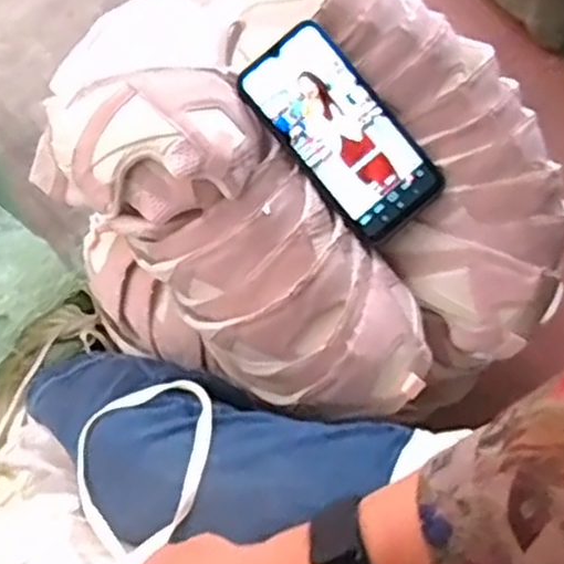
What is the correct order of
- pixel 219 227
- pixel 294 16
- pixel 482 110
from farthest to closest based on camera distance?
pixel 294 16, pixel 482 110, pixel 219 227

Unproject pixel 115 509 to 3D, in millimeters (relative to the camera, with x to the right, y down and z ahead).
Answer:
(-99, 135, 465)

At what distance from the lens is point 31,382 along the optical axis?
78.6 cm

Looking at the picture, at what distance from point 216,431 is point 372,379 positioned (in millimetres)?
138

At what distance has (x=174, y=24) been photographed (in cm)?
72.4

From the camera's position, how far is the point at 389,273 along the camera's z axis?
23.56 inches

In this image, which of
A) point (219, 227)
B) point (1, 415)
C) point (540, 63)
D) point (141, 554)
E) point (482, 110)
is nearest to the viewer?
point (141, 554)

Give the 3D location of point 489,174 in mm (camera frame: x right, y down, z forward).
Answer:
(160, -84, 609)

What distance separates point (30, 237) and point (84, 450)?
0.466 meters

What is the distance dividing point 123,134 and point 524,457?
0.354m

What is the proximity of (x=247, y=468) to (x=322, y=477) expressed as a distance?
0.044 meters

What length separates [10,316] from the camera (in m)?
0.789

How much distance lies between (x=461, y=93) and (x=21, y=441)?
453 mm

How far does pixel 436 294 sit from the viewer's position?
0.624 m

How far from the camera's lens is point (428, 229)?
0.620 m

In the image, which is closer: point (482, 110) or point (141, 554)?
point (141, 554)

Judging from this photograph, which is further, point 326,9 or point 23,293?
point 23,293

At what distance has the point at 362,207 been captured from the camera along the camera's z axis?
0.593m

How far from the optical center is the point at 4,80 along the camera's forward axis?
1.121 m

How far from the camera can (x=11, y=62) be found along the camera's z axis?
1124 millimetres

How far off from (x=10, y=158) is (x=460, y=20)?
71.0cm

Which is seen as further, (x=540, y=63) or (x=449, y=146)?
(x=540, y=63)

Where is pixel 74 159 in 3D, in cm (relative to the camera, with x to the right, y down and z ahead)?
(-15.3, -9.0, 56.7)
